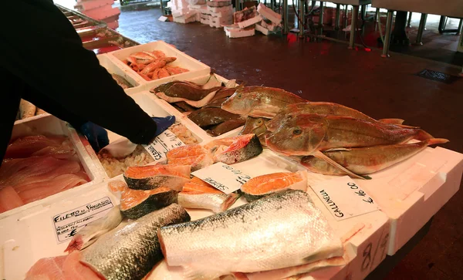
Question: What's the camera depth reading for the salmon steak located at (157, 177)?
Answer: 0.986 meters

